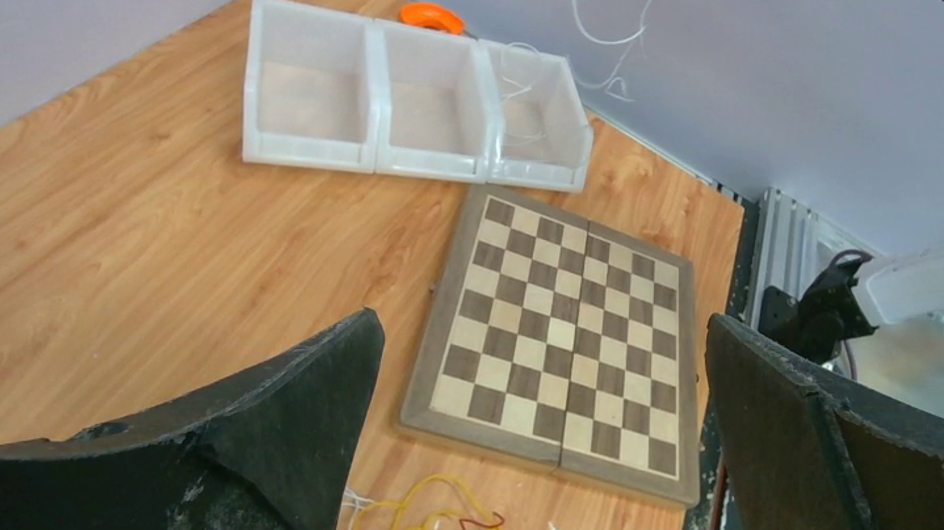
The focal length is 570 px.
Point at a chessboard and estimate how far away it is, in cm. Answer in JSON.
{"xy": [553, 381], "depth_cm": 53.3}
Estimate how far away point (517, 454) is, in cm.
48.3
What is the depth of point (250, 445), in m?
0.083
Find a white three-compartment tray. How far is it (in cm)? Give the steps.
Position in the image: (378, 96)
Edge pixels: (246, 77), (584, 109)
Apparent size = sqrt((584 - 246)^2 + (109 - 77)^2) = 340 px
Actual size ≈ 36.0 cm
Distance from the camera = focal length * actual size / apparent size = 570 * 36.0 / 340 = 60.4 cm
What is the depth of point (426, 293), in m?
0.559
